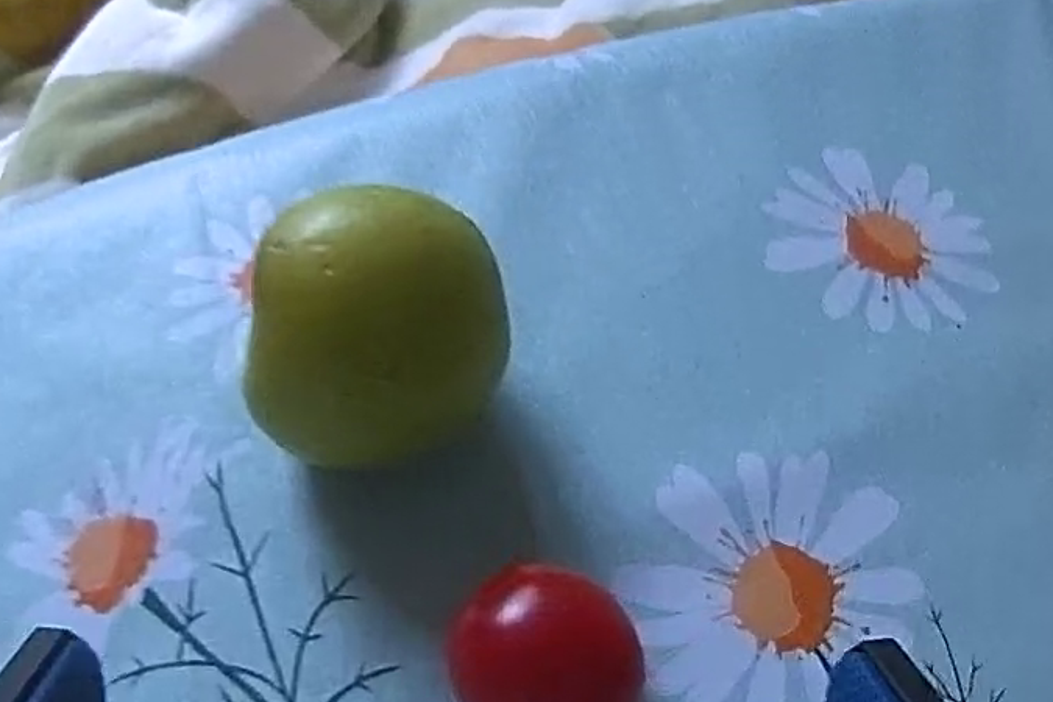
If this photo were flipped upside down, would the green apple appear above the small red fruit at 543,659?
no

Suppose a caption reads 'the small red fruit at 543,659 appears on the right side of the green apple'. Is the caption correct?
yes

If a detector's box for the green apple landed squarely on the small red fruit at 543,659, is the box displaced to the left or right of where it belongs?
right

